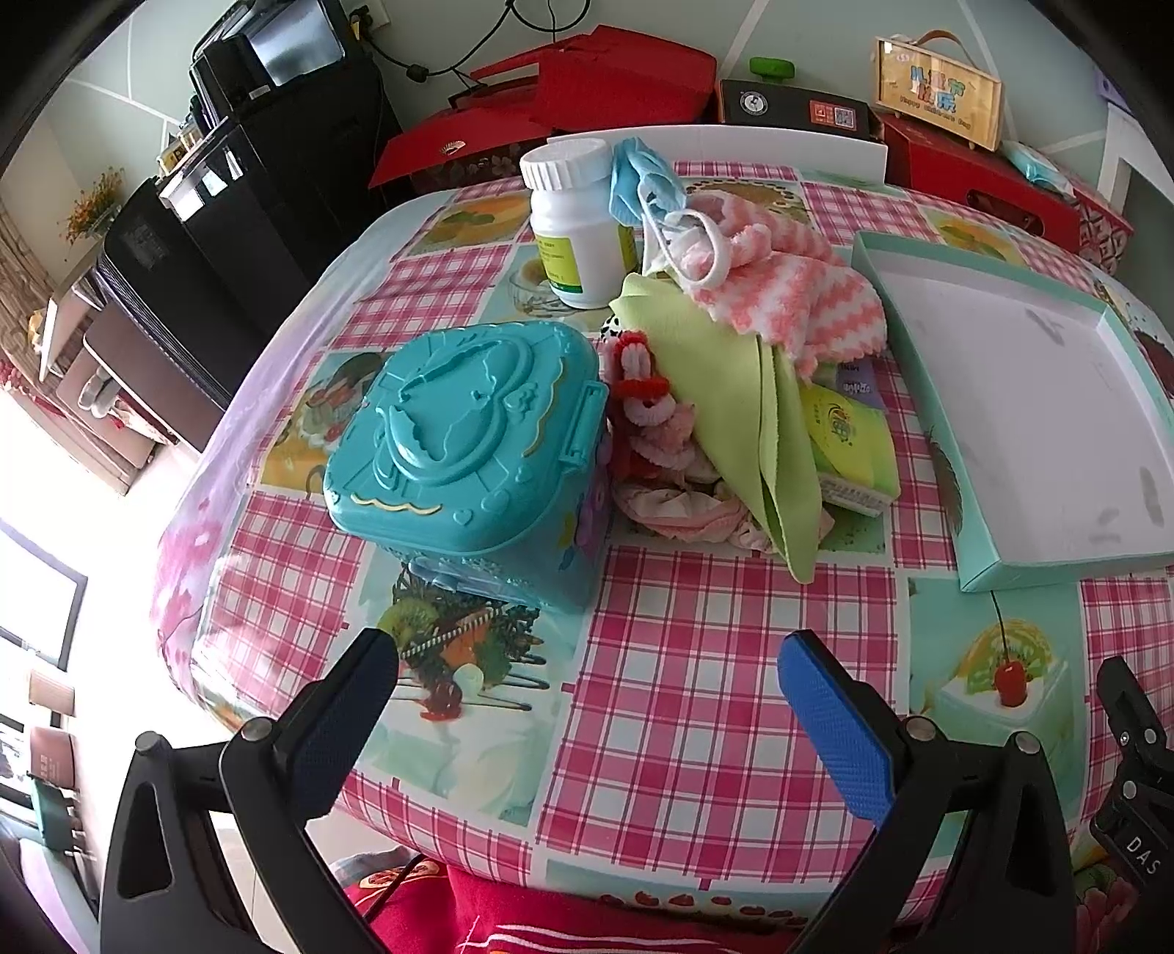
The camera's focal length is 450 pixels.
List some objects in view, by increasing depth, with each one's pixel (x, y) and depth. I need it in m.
teal plastic box: [475, 456], 0.107 m
green cloth: [742, 390], 0.142 m
yellow green tissue pack: [853, 450], 0.143 m
pink striped towel: [785, 285], 0.149 m
blue face mask: [642, 181], 0.159 m
white plastic bottle: [586, 255], 0.224 m

